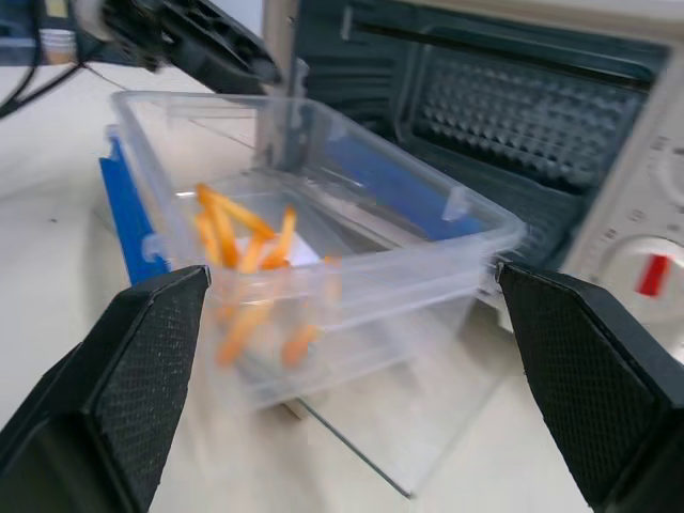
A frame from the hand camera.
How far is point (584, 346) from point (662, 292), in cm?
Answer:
16.9 cm
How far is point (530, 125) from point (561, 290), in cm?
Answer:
27.5 cm
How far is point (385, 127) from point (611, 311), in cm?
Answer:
31.0 cm
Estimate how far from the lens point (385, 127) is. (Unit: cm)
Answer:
35.5 cm
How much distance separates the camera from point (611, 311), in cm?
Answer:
6.9 cm
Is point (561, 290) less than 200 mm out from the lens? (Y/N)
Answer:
Y
